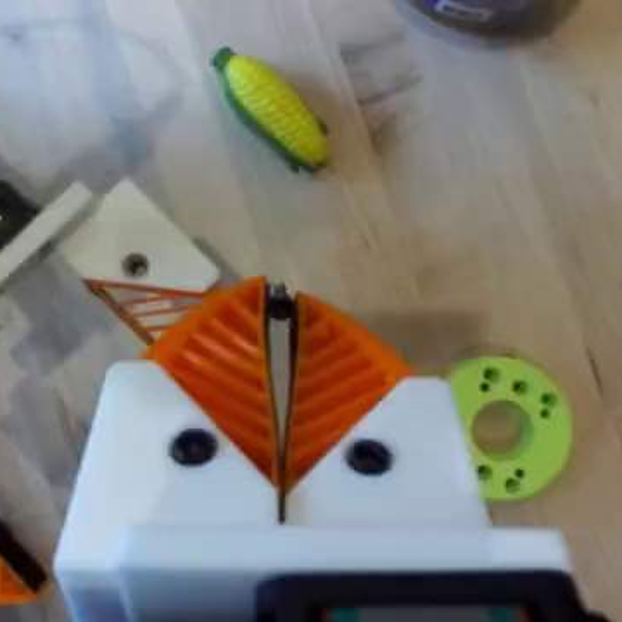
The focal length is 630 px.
Could a parallel gripper set to 2 cm close around the yellow vegetable?
(a) Yes (b) No
b
The yellow vegetable: how long?
(a) 5.0 cm (b) 9.9 cm
b
How far is the yellow vegetable from where the picture was taken?
(a) 39.6 cm (b) 18.1 cm
a
How far into the scene is the white holder, counting from the camera?
(a) 25.3 cm (b) 50.8 cm
a
